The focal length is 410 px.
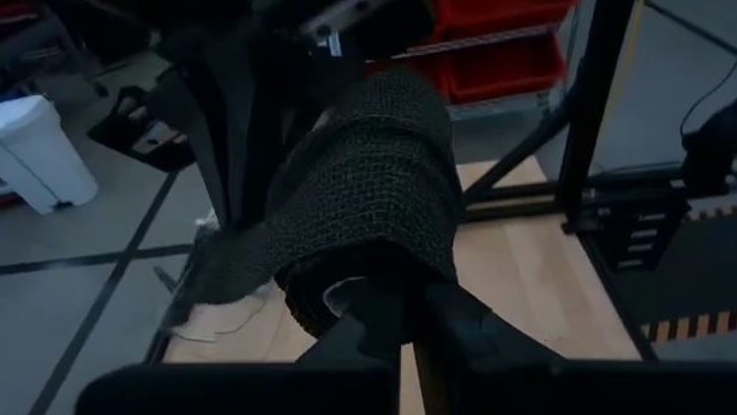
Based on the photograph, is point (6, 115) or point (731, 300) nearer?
point (731, 300)

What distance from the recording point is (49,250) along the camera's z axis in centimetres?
227.4

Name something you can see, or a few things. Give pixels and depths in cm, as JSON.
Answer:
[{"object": "roll", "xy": [377, 180], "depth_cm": 10.5}]

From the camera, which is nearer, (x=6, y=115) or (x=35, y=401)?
(x=35, y=401)

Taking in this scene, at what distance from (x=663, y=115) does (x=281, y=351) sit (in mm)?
2557

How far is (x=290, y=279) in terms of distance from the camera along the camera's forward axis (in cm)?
9.9

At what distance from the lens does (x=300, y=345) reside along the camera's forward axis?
2.108 ft

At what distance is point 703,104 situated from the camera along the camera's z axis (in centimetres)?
230.6

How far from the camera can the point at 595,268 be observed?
0.666 metres

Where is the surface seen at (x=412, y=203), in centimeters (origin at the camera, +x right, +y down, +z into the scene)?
(1.1, -0.1, 10.2)

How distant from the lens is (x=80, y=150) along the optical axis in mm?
3152

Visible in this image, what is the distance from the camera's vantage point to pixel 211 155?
0.562 ft

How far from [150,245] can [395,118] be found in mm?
2394

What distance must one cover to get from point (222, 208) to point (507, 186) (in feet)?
2.436

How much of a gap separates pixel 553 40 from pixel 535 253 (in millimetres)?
1738

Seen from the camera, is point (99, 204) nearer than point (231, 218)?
No

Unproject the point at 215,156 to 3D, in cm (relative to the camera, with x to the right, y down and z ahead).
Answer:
(-6.5, -2.1, 17.0)

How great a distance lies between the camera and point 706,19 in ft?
10.094
